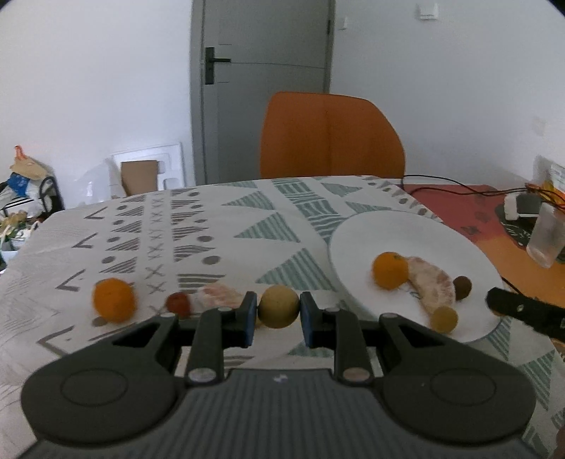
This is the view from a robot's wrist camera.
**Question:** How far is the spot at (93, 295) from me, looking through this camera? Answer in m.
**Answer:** around 0.186 m

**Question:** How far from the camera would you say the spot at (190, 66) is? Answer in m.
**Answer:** around 1.210 m

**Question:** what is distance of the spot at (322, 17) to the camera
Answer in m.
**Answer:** around 1.233 m

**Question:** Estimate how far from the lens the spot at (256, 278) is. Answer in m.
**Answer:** around 0.258 m

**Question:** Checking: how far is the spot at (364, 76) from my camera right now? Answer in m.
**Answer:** around 1.174 m

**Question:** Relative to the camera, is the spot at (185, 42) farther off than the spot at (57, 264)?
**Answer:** yes

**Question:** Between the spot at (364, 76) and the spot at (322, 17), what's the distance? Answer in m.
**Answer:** around 0.575 m

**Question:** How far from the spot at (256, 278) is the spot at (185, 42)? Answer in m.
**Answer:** around 1.527 m

